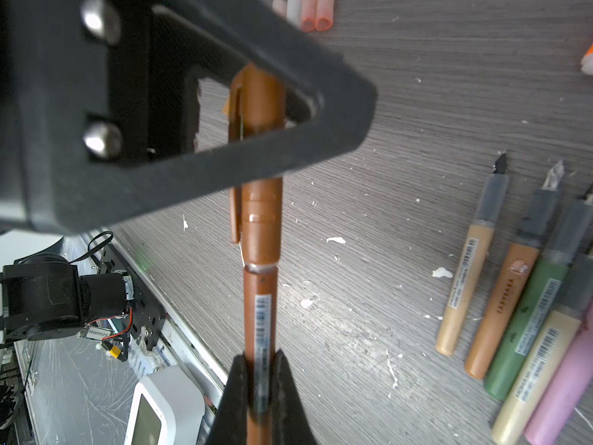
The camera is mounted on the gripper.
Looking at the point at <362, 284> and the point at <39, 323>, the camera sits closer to the point at <362, 284>.
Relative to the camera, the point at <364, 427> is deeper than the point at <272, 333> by 5 inches.
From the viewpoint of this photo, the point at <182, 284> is 12 inches away.
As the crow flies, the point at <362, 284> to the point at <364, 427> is 4 inches.
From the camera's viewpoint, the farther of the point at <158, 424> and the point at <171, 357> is the point at <171, 357>.
